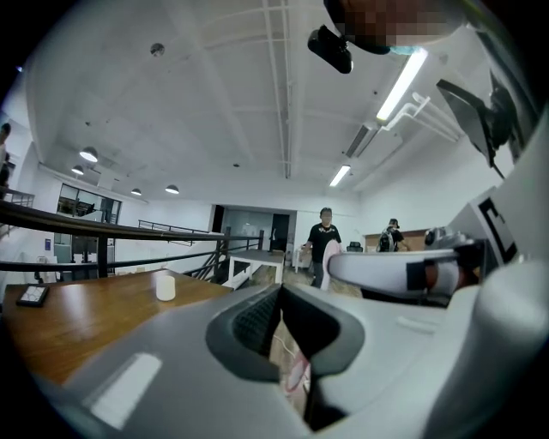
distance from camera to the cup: 0.44 m
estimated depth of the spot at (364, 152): 2.06 m
